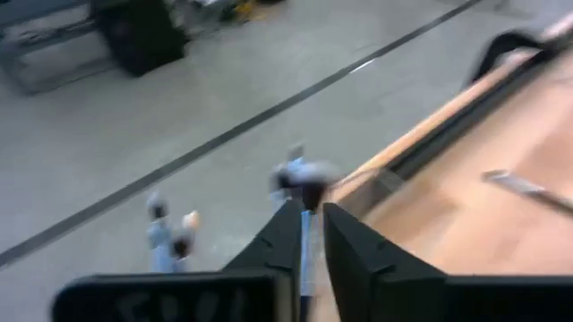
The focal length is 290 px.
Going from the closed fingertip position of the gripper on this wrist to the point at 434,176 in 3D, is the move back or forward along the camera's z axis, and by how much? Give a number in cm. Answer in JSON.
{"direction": "forward", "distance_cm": 16.2}

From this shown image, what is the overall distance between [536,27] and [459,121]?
253.1 centimetres

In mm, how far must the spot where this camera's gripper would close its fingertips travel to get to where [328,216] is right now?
18

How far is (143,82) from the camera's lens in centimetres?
202.9

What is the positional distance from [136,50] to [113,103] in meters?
0.406

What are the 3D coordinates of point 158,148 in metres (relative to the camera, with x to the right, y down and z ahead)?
(-0.705, -0.080, 1.565)

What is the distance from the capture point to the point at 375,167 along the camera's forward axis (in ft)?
0.876

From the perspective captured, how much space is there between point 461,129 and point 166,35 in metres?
2.218

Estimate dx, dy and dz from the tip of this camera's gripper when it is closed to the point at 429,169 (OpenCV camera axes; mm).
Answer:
(125, -13, 168)

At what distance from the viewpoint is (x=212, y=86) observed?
6.286ft

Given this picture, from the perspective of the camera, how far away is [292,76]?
1.907 m

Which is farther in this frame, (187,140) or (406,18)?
(406,18)

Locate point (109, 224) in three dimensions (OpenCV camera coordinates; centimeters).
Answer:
(-79.3, 27.1, 127.1)

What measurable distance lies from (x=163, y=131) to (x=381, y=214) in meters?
1.638

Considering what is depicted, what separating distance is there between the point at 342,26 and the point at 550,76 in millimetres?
2205

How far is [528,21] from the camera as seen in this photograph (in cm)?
210.6

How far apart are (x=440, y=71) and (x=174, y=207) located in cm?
173.9

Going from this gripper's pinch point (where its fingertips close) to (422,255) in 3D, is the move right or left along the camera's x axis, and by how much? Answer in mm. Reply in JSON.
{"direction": "right", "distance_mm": 93}

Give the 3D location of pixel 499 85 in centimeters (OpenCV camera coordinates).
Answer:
(24.3, -9.1, 33.2)

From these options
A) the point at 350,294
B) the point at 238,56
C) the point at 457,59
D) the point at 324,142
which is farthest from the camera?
the point at 238,56

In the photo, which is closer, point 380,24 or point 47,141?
point 47,141

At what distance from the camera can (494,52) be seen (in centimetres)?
37.9

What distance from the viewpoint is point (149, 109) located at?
5.944ft

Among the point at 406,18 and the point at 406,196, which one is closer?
the point at 406,196

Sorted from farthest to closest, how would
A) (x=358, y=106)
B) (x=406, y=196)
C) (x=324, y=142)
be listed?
(x=358, y=106) > (x=324, y=142) > (x=406, y=196)

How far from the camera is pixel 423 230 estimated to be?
0.237 m

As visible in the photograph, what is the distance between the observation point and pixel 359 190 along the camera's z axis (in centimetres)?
25.3
